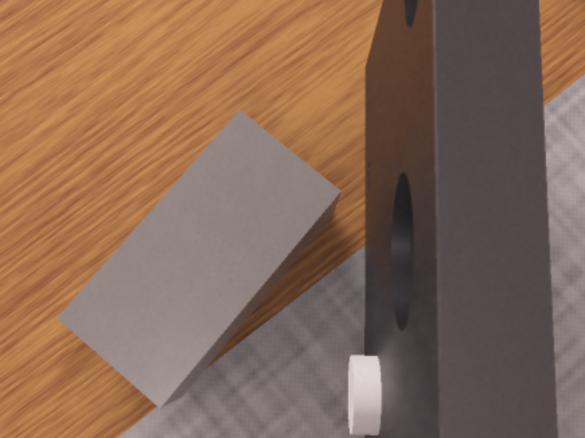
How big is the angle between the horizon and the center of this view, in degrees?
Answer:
81 degrees
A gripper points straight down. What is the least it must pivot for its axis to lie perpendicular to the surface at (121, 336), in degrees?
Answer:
0 degrees
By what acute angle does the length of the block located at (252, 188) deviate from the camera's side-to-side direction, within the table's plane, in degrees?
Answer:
50 degrees
